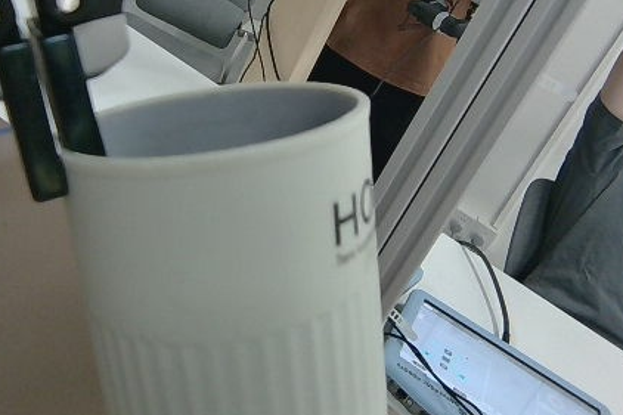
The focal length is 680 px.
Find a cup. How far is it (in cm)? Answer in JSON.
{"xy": [223, 225], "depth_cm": 14.9}
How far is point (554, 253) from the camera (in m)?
1.431
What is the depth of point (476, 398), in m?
0.806
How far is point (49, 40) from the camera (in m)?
0.162
